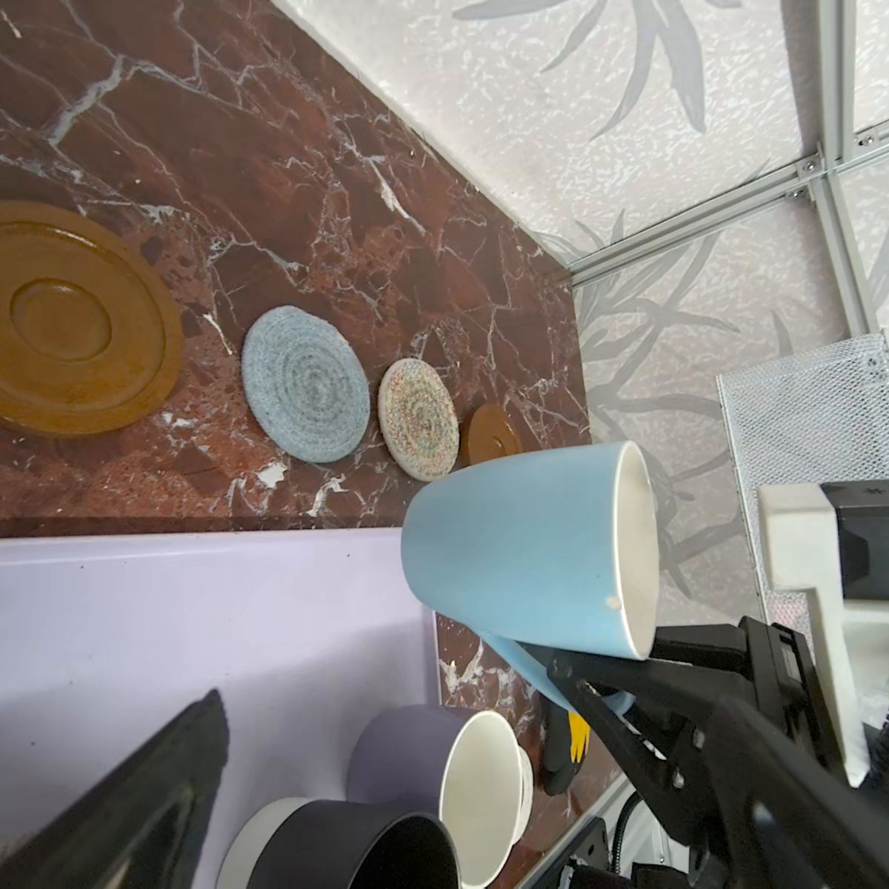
The off-center distance of the cream coaster at <420, 417> from the gripper centerline is four centimetres to the left.
The off-center distance of the amber coaster at <41, 315> from the gripper centerline is twenty centimetres to the left.
The off-center distance of the grey-blue coaster at <304, 384> from the gripper centerline is eleven centimetres to the left.
To line up on the amber coaster at <41, 315>, the camera view shows the gripper should go up.
The approach-axis offset between the TCP and the grey-blue coaster at <304, 384> is twenty-eight centimetres.
Measured from the camera, the amber coaster at <41, 315> is twenty-four centimetres away.
